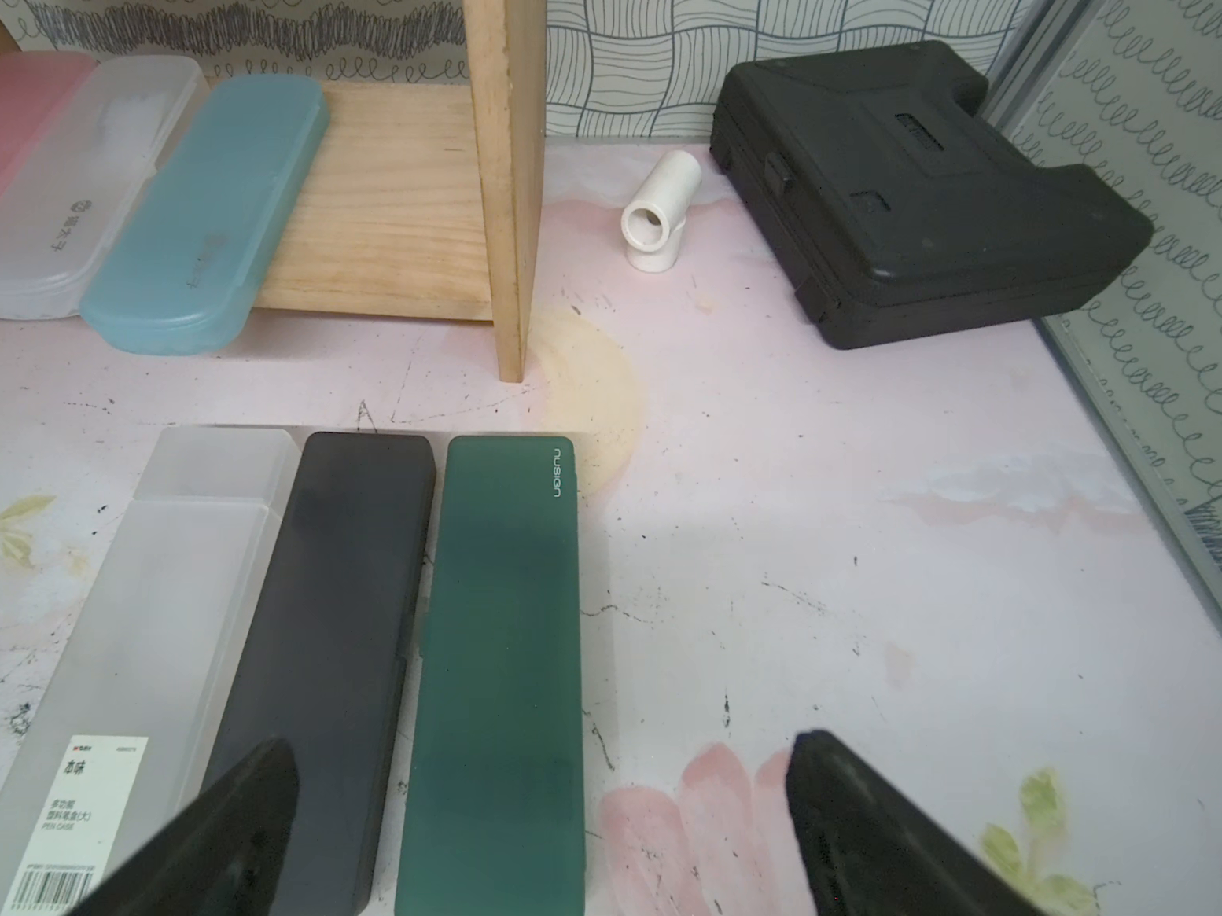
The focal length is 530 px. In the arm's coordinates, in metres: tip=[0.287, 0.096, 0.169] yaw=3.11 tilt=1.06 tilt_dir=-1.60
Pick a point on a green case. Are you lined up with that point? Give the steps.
Green case: pixel (494, 827)
Going straight down, the gripper lands at: (540, 808)
Offset right in the image: about -0.017 m
Offset up in the image: about -0.007 m
Image right, in the arm's axes = (cos(yaw), sin(yaw)) = (cos(3.11), sin(3.11)) = (-1.000, 0.032)
Image up, in the arm's axes = (-sin(yaw), cos(yaw)) = (-0.032, -1.000)
Move = offset right * image right + offset up * image up = -0.017 * (-1.000, 0.032) + (-0.007) * (-0.032, -1.000) = (0.017, 0.006) m
Goal = tip + move = (0.287, 0.096) + (0.017, 0.006) = (0.304, 0.102) m
Distance to move = sqrt(0.017^2 + 0.006^2) = 0.018 m
Lined up (within 0.02 m)? 0.018 < 0.02, so yes
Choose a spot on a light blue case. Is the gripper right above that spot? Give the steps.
Light blue case: pixel (169, 296)
Going straight down, the gripper lands at: (540, 808)
Offset right in the image: about -0.180 m
Offset up in the image: about 0.193 m
Image right, in the arm's axes = (cos(yaw), sin(yaw)) = (cos(3.11), sin(3.11)) = (-1.000, 0.032)
Image up, in the arm's axes = (-sin(yaw), cos(yaw)) = (-0.032, -1.000)
Move = offset right * image right + offset up * image up = -0.180 * (-1.000, 0.032) + 0.193 * (-0.032, -1.000) = (0.174, -0.199) m
Goal = tip + move = (0.287, 0.096) + (0.174, -0.199) = (0.461, -0.103) m
Distance to move = sqrt(0.174^2 + (-0.199)^2) = 0.264 m
Lined up (within 0.02 m)? 0.264 >= 0.02, so no
